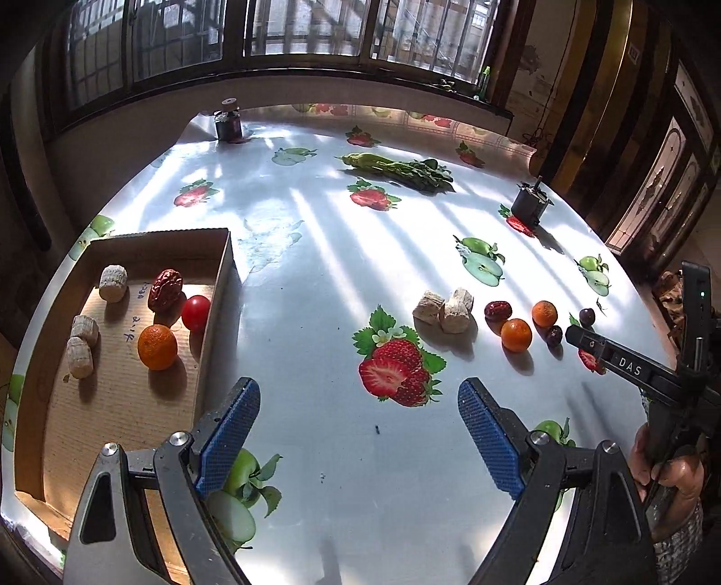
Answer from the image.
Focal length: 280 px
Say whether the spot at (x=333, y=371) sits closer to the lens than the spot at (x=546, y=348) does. Yes
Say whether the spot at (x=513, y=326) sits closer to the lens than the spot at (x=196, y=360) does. No
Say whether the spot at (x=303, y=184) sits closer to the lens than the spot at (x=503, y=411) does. No
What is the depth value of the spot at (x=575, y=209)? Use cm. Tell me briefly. 109.0 centimeters.
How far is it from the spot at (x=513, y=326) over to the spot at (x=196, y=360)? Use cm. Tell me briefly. Estimated: 28.3 centimeters.
